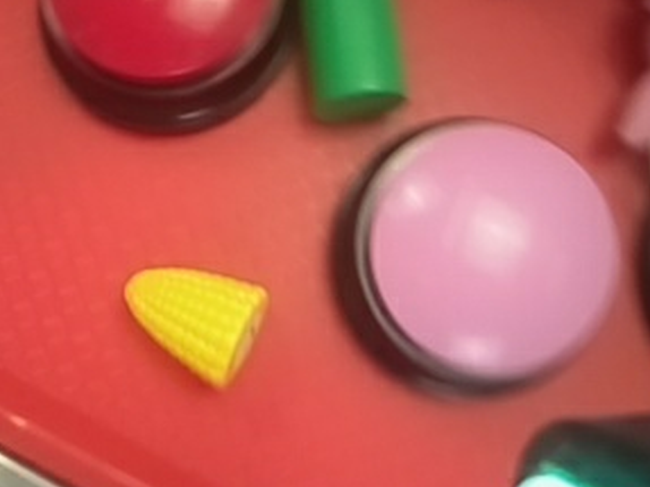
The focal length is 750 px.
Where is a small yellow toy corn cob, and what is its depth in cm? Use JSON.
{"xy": [204, 315], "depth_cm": 22.1}
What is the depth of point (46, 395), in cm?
24.5
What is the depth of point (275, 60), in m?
0.245
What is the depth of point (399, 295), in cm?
21.8
